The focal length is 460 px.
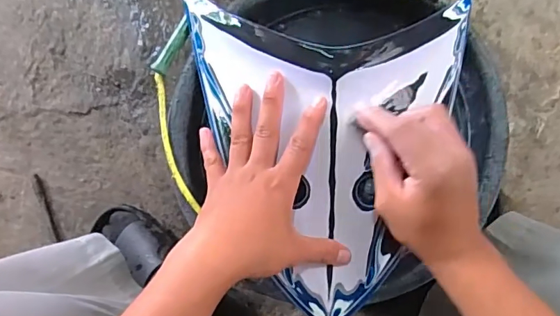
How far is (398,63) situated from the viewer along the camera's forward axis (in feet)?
1.364

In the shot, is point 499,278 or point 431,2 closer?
point 499,278

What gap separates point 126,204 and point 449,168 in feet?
1.656

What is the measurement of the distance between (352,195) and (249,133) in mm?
108

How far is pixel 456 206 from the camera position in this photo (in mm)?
337

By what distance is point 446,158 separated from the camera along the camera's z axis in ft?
1.095

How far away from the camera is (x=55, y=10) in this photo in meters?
0.764

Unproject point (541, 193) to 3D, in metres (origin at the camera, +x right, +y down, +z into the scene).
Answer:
(0.399, 0.056, 0.677)

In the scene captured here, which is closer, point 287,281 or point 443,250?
point 443,250

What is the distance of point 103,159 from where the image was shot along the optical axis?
0.721 meters

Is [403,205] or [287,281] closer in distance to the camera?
[403,205]

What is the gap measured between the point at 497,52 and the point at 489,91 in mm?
306

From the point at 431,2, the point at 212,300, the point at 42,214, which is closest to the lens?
the point at 212,300

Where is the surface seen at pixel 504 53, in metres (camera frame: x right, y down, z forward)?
(0.346, -0.157, 0.708)

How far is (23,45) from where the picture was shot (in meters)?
0.753

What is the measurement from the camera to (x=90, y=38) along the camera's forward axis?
2.469 feet

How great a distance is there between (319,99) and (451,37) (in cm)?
15.2

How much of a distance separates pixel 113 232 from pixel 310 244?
0.388 m

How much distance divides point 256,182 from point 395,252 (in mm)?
149

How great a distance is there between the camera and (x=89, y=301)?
44.4 cm

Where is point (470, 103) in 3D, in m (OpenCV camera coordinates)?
(0.204, -0.056, 0.488)

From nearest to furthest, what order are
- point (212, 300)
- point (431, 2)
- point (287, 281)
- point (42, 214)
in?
point (212, 300)
point (287, 281)
point (431, 2)
point (42, 214)

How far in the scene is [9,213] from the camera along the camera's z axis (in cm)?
71.9
